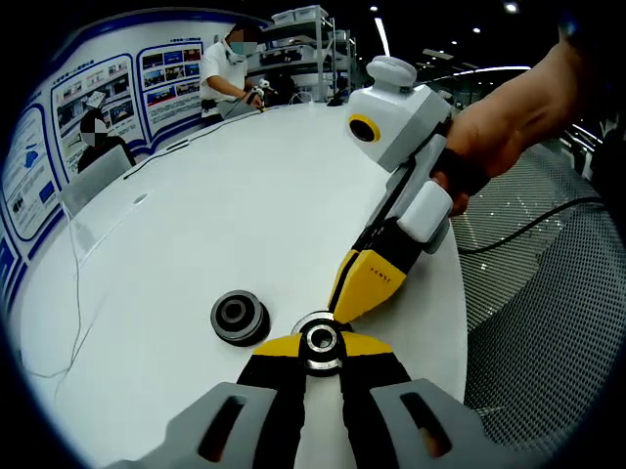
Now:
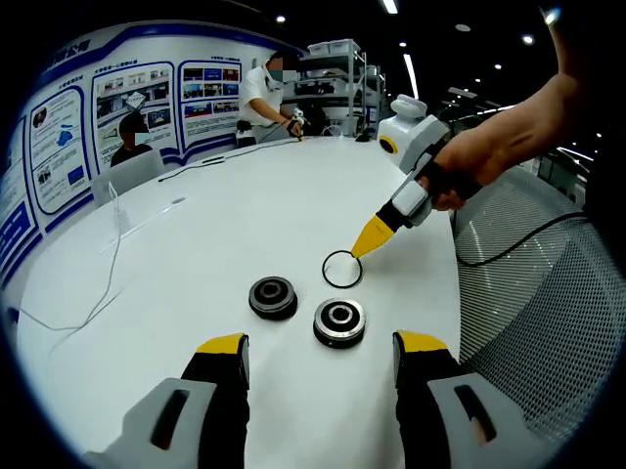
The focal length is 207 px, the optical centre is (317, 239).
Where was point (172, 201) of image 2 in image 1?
[133, 201]
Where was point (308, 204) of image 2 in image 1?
[276, 185]
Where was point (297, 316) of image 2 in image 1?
[271, 337]
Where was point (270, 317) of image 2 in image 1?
[239, 344]
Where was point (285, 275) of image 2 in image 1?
[251, 285]
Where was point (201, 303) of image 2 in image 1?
[168, 330]
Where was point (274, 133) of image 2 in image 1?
[238, 107]
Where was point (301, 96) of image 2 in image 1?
[268, 66]
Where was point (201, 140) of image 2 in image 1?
[168, 125]
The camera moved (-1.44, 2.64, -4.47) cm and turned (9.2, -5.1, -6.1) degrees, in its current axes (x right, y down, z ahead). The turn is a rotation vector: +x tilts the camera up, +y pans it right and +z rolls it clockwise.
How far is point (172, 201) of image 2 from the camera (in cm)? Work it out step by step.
In image 1: (133, 201)
Lens distortion: too large to triangulate
Depth ≈ 44.1 cm
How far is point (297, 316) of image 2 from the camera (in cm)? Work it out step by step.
In image 1: (271, 337)
Lens distortion: too large to triangulate
Depth ≈ 17.8 cm
